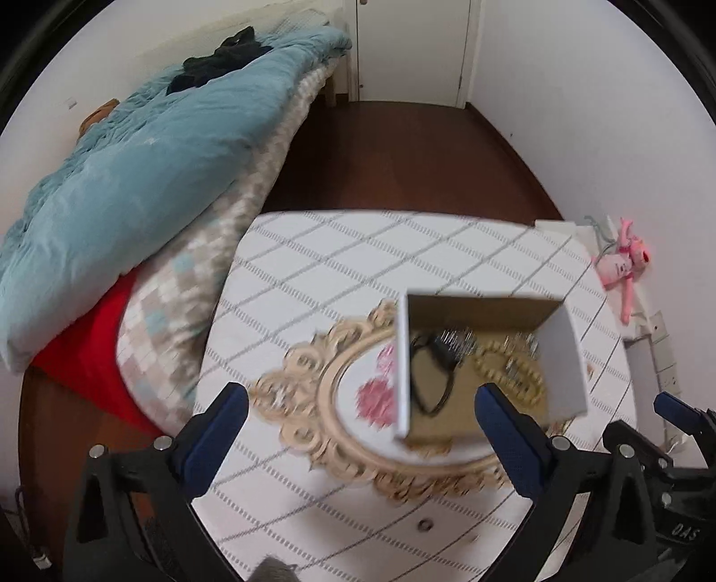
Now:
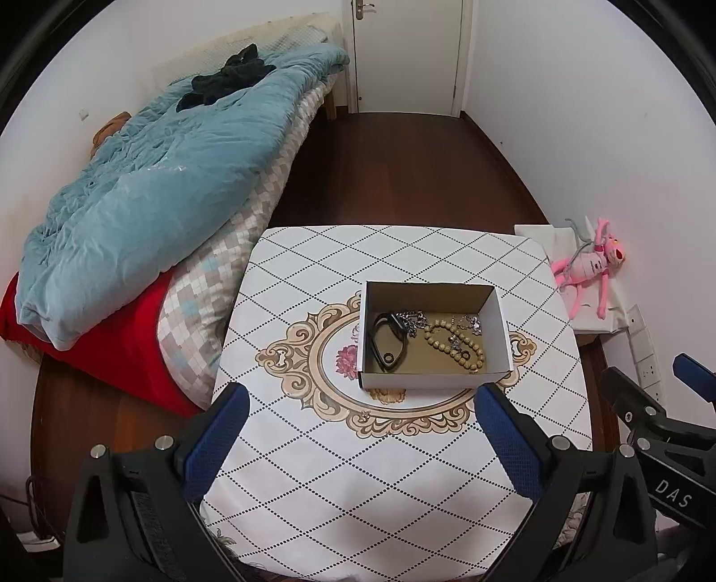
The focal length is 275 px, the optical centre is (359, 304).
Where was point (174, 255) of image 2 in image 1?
[136, 252]
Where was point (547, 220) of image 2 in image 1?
[563, 217]
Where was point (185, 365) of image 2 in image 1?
[152, 397]
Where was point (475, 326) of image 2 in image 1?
[532, 348]
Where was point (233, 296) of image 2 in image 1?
[213, 304]
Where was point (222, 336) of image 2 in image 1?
[199, 358]
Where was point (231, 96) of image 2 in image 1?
[224, 77]
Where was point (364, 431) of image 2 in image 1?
[398, 496]
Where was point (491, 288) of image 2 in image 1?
[558, 303]
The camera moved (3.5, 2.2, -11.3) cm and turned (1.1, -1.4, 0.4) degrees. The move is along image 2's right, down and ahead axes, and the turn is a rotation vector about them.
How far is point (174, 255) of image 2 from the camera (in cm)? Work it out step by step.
Match in image 1: (136, 252)
Lens distortion: too large to triangulate
Estimated depth ≈ 37.6 cm
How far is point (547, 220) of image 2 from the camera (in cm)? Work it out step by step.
Match in image 1: (563, 217)
Lens distortion: too large to triangulate
Estimated depth ≈ 101.2 cm
